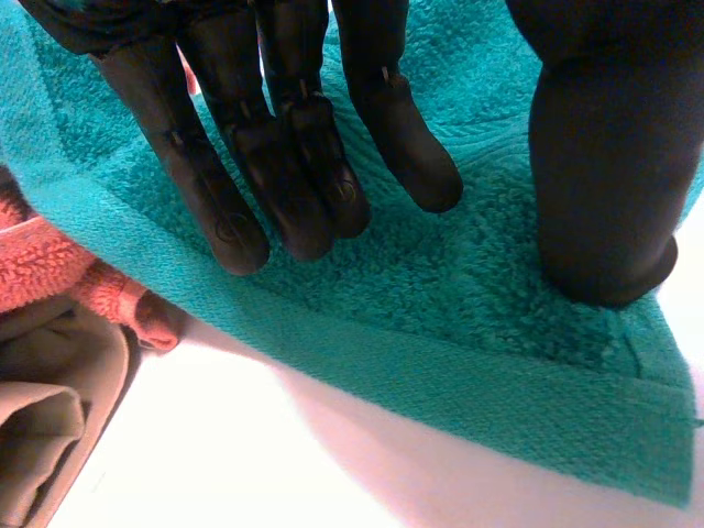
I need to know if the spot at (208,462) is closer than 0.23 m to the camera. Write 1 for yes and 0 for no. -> 1
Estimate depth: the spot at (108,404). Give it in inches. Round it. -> 6
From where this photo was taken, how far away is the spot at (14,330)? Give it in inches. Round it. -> 8
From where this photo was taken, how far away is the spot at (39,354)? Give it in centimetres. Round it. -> 20
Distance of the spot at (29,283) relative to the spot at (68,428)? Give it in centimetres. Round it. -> 6
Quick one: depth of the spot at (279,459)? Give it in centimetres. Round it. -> 13
